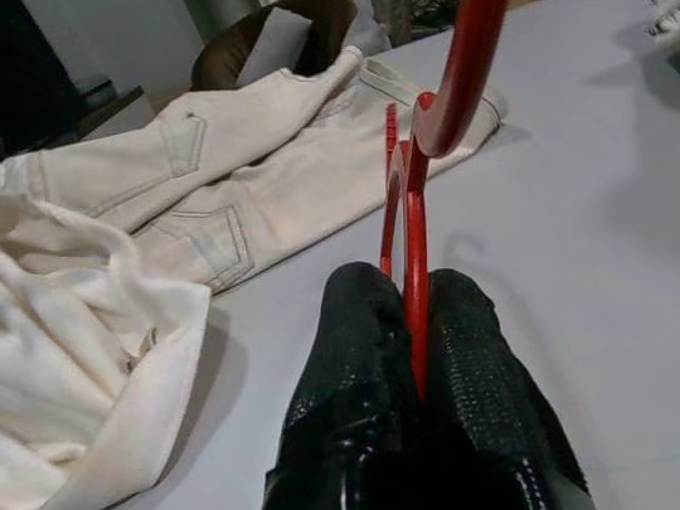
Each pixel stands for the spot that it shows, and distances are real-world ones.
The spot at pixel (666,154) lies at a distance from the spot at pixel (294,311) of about 21.9 centimeters.
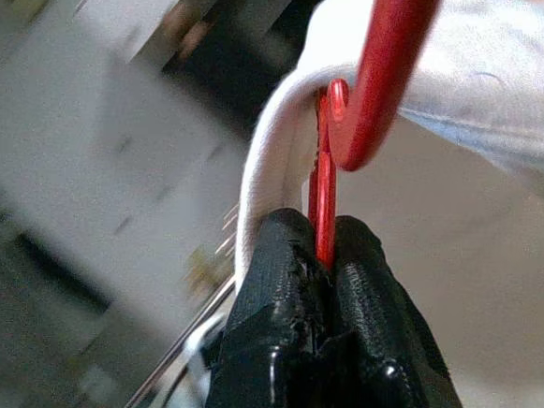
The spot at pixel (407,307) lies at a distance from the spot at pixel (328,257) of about 1.7 centimeters.
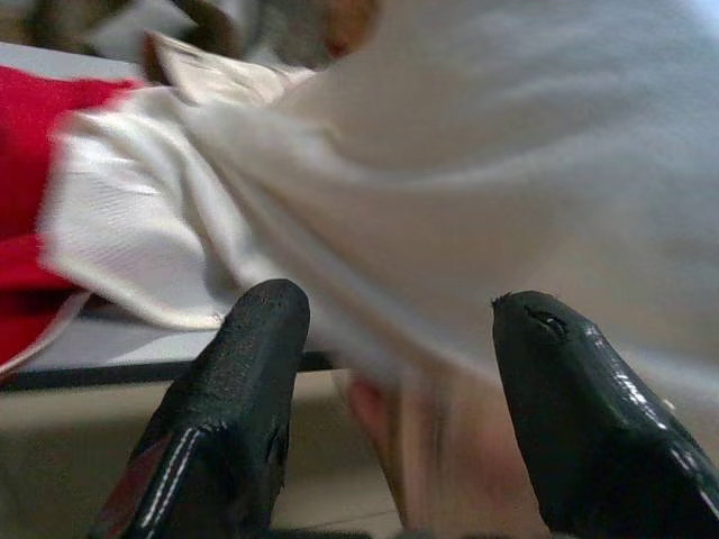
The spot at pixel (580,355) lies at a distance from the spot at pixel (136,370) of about 19.3 centimeters.
